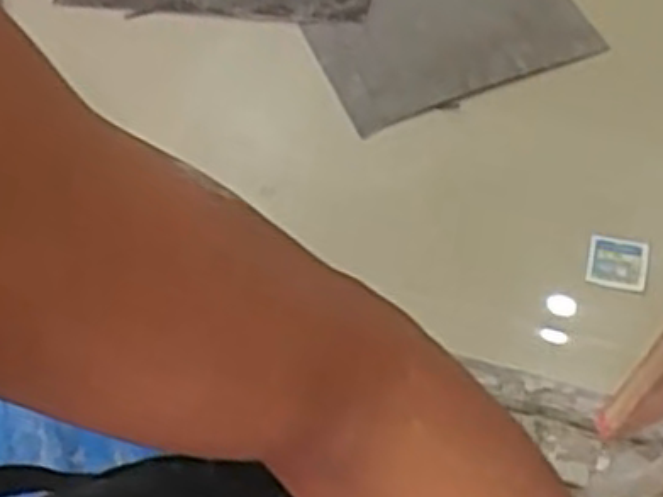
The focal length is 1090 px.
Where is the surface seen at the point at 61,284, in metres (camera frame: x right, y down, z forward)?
(-0.063, 0.008, 0.257)

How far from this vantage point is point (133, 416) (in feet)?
1.001

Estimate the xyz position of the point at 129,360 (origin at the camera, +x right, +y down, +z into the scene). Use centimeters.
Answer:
(-5.2, 2.9, 28.3)

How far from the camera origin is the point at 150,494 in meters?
0.470

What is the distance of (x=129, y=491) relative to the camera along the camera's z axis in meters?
0.481

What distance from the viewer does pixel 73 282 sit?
0.848 feet

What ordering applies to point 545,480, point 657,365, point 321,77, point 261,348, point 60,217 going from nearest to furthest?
point 60,217 → point 261,348 → point 545,480 → point 657,365 → point 321,77

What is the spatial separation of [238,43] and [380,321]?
0.755 m

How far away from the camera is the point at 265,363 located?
1.040ft

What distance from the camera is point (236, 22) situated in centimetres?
110.9

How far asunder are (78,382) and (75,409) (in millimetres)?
17

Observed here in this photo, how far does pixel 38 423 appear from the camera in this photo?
35.26 inches

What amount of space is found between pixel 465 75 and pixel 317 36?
0.516ft

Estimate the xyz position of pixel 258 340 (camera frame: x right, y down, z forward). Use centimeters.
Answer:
(-2.1, 2.6, 31.4)

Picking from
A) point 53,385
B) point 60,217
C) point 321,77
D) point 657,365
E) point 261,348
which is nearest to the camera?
point 60,217

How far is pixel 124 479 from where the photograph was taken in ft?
1.627

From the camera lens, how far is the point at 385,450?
34.7cm

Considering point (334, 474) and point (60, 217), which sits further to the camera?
point (334, 474)

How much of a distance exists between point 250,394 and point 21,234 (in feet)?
0.308

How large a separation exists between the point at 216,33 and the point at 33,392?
85.0 cm

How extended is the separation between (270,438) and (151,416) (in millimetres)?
41

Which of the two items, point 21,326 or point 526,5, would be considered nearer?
point 21,326

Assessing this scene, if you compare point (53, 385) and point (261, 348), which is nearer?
point (53, 385)
